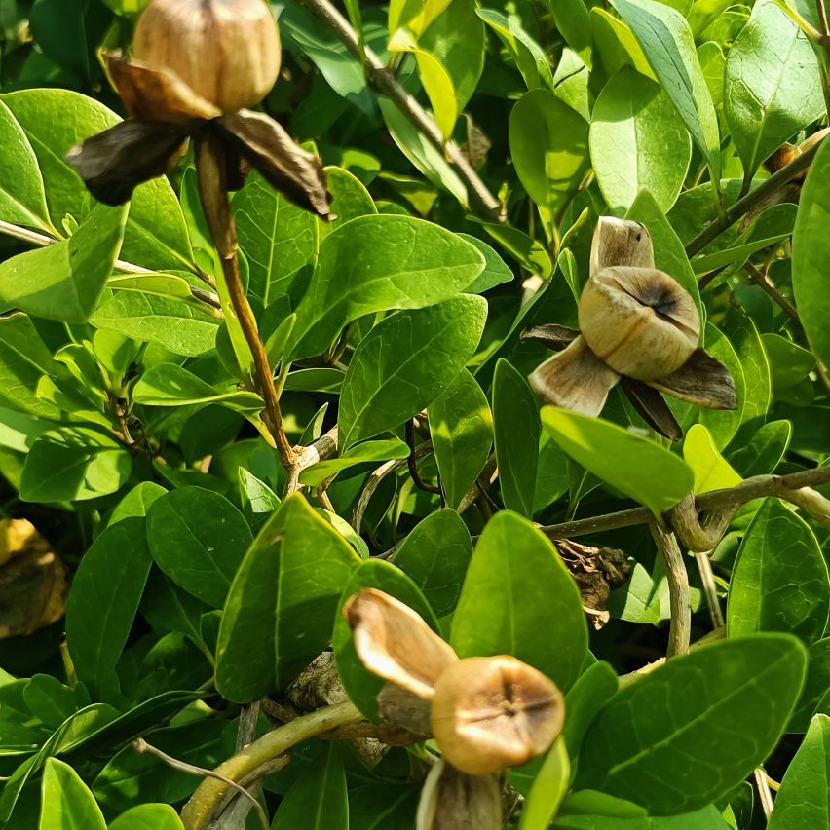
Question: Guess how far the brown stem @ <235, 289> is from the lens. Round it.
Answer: 27 centimetres

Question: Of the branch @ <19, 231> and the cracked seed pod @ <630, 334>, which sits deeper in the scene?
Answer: the branch

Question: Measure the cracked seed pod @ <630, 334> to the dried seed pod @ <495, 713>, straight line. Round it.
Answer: 8 centimetres

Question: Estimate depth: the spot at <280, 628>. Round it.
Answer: 27 centimetres

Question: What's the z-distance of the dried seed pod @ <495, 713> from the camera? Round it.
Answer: 22 centimetres

